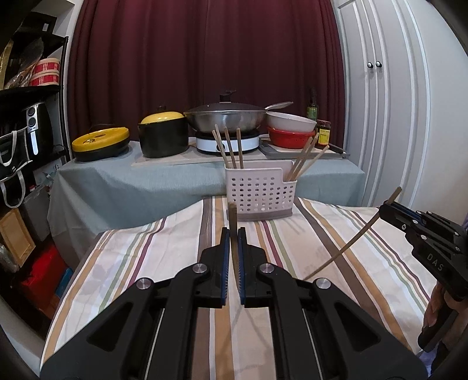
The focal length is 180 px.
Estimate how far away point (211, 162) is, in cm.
61.8
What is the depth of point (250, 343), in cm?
18.8
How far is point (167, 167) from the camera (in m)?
0.593
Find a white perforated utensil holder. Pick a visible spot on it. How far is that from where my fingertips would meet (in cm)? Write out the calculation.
Where the fingertips would meet: at (233, 236), depth ≈ 13.1 cm
White perforated utensil holder: at (259, 190), depth ≈ 44.2 cm
Ahead = object depth − fingertip depth = 44.2 − 13.1 = 31.1 cm
Right of the fingertips ≈ 6.3 cm
Down from the fingertips ≈ -3.1 cm
Distance = √(ahead² + right² + down²) = √(31.1² + 6.3² + (-3.1)²) = 31.9 cm
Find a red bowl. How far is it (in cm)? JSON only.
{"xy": [291, 140], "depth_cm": 66.5}
